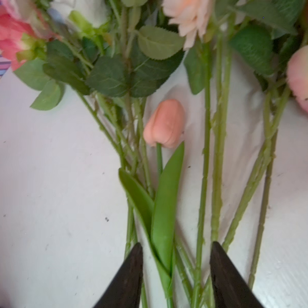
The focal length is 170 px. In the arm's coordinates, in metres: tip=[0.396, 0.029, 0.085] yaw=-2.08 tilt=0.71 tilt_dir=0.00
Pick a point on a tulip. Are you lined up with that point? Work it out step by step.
Tulip: pixel (164, 123)
Where the gripper would land if it went straight down: (200, 222)
Offset right in the image ≈ -0.023 m
Offset up in the image ≈ 0.081 m
Image right, in the arm's axes = (cos(yaw), sin(yaw)) = (cos(-2.08), sin(-2.08)) = (-0.487, -0.873)
Image up, in the arm's axes = (-sin(yaw), cos(yaw)) = (0.873, -0.487)
Move = offset right × image right + offset up × image up = -0.023 × (-0.487, -0.873) + 0.081 × (0.873, -0.487) = (0.082, -0.019) m
Target = tip + move = (0.396, 0.029) + (0.082, -0.019) = (0.478, 0.010) m
Length of the move = √(0.082² + (-0.019)²) = 0.084 m
Lined up (within 0.02 m)? 0.084 ≥ 0.02, so no
